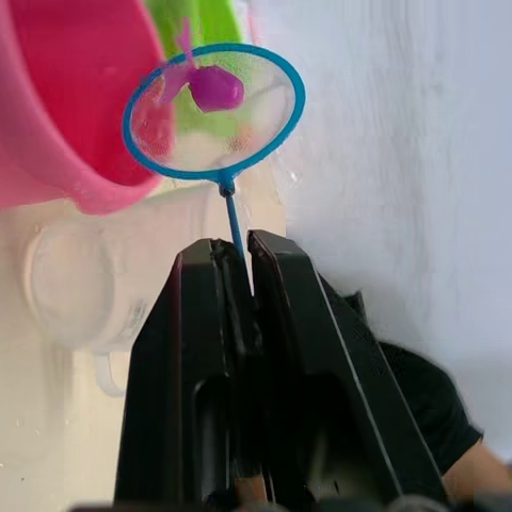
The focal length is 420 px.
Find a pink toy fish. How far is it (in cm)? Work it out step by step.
Location: (216, 90)
Opposite edges: (182, 63), (244, 88)
Apparent size = √((244 − 182)² + (88 − 63)²) = 67 px
True size ≈ 2.8 cm
Distance from the camera = focal length × true size ÷ apparent size = 420 × 2.8 ÷ 67 = 17.6 cm
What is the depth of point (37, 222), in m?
0.24
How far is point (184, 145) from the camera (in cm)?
16.7
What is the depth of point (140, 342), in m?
0.07
